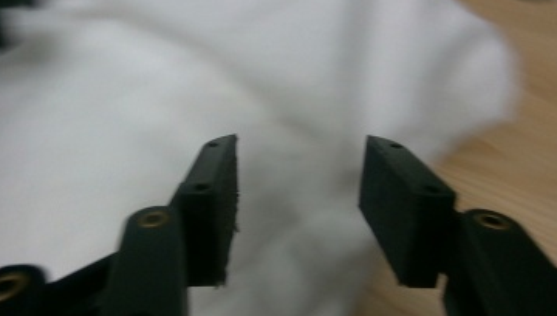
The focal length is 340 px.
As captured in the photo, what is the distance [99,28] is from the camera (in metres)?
0.25

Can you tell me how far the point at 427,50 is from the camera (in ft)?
0.68

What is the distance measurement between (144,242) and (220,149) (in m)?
0.04

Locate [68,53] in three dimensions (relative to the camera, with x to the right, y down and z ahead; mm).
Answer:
(-150, -75, 232)

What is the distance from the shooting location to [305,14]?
236 millimetres

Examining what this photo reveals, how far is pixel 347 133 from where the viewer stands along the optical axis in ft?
0.58

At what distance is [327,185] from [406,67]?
9.3 centimetres

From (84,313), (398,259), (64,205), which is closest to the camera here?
(84,313)

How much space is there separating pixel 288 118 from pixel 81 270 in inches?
5.32

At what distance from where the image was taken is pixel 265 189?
161 millimetres

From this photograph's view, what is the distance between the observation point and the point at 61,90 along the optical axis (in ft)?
0.69

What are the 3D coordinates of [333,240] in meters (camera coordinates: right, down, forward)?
(0.023, 0.035, 0.146)

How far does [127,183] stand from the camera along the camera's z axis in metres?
0.17

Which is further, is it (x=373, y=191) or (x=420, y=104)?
(x=420, y=104)

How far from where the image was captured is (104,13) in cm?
25.8

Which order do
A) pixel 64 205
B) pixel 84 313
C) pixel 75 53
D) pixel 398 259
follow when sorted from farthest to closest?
pixel 75 53
pixel 64 205
pixel 398 259
pixel 84 313

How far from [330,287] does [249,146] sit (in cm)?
7.9

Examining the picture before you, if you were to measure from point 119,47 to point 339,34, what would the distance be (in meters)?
0.15

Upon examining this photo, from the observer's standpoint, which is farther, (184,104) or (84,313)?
(184,104)

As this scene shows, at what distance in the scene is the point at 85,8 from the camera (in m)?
0.26

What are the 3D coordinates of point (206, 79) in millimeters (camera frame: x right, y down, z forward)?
(-45, -49, 208)

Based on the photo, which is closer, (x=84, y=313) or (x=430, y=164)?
(x=84, y=313)

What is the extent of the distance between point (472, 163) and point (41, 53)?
0.29m
